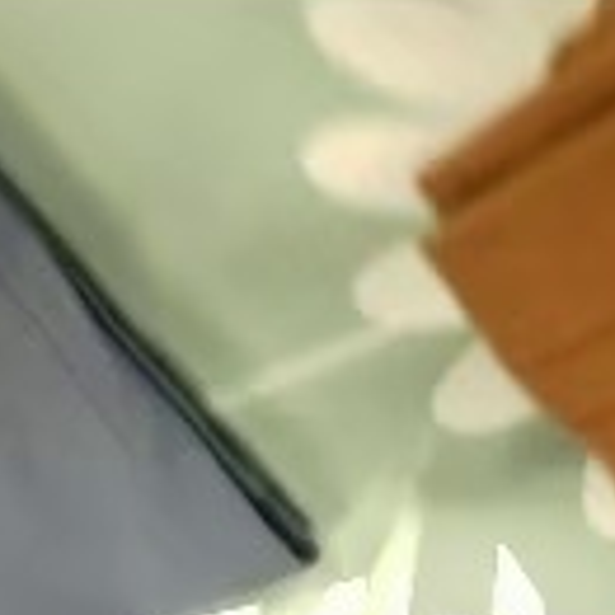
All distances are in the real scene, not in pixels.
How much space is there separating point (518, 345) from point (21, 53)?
3.67 inches

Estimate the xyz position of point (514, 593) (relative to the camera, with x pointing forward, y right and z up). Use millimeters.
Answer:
(194, 38, -53)

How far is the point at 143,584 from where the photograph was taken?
236 mm

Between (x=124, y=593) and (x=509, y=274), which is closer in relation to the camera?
(x=509, y=274)

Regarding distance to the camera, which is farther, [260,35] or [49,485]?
[49,485]

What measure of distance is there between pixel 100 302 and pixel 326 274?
46 mm

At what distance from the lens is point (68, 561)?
0.243 metres

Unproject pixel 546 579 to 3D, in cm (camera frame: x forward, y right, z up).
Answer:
(18.9, 4.3, -4.9)

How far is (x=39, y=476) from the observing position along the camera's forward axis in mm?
231

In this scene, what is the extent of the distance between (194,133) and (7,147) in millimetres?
38

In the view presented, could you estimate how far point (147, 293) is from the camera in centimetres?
19.4

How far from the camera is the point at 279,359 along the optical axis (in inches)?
7.46

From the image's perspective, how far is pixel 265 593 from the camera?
0.222 meters

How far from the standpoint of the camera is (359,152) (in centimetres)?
16.4

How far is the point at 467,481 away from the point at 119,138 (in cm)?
8.2

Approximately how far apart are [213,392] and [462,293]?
5.5cm

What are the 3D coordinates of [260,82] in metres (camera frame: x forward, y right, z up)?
(0.166, -0.007, 0.033)

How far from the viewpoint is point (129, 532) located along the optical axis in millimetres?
229

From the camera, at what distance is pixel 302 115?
0.543ft

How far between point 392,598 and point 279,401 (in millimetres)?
48
